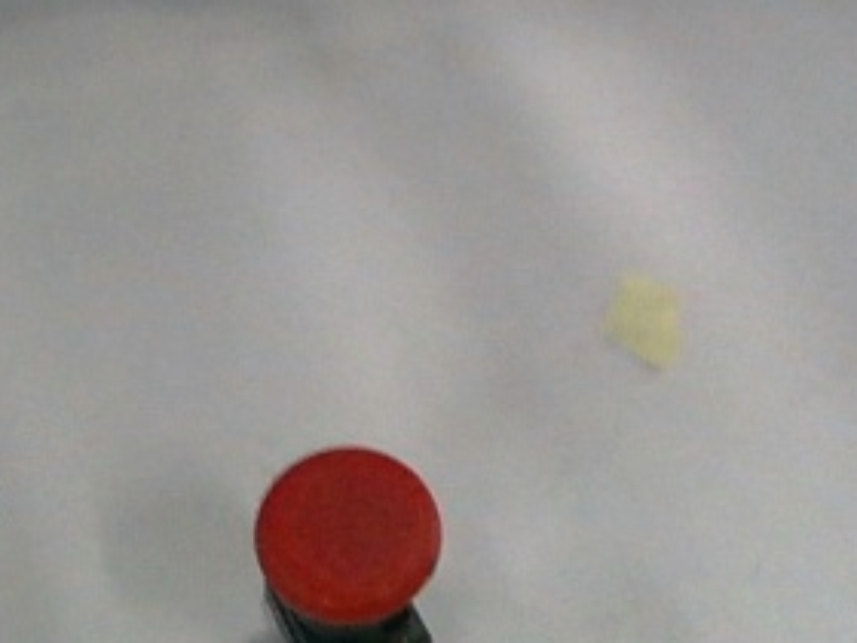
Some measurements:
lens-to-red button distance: 24.9cm
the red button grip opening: 3.7cm
